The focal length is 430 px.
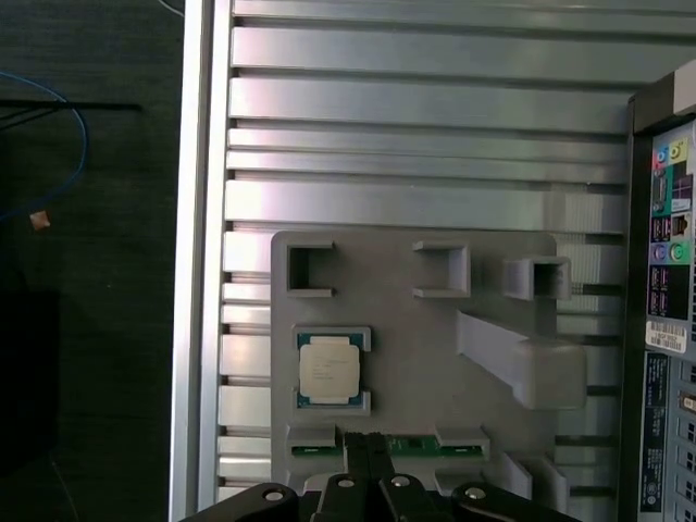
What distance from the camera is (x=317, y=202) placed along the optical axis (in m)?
0.33

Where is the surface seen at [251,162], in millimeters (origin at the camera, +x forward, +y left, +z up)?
(332, 75, 80)

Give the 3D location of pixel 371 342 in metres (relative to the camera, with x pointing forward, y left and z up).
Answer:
(0.326, -0.017, -0.057)

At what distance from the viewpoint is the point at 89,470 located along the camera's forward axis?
118.9cm

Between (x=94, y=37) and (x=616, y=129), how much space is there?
4.475ft

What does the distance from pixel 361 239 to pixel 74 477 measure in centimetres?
131.6

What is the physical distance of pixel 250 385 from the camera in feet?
1.10

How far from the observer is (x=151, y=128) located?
1.19 metres

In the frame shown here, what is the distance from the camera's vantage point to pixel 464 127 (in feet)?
1.09

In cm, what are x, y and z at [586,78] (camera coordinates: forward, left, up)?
(33.1, -18.5, 14.6)

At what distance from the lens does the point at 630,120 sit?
1.053 ft

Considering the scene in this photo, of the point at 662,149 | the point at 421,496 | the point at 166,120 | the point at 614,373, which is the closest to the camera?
the point at 421,496

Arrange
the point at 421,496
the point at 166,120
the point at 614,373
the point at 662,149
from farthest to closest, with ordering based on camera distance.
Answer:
the point at 166,120
the point at 614,373
the point at 662,149
the point at 421,496

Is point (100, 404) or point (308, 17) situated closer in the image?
point (308, 17)

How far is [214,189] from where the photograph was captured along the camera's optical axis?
332mm

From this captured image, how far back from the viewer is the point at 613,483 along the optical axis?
336 millimetres

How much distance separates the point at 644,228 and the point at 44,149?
1411 millimetres

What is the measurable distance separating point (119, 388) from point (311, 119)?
3.745ft

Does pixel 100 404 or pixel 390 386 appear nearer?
pixel 390 386

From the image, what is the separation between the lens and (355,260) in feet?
1.07

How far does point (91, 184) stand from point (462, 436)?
123.7 centimetres

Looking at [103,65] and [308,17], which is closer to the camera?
[308,17]

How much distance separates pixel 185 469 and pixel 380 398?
162 mm
